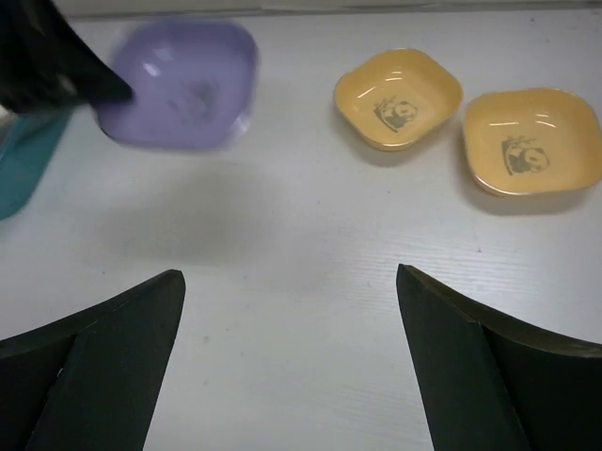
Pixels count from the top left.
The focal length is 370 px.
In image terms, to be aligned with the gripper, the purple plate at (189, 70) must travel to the right.
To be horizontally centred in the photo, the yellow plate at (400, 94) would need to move left.
